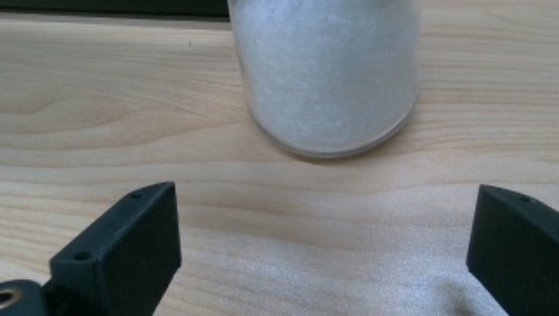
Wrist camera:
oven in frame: No
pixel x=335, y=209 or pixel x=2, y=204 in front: Pixel x=335, y=209
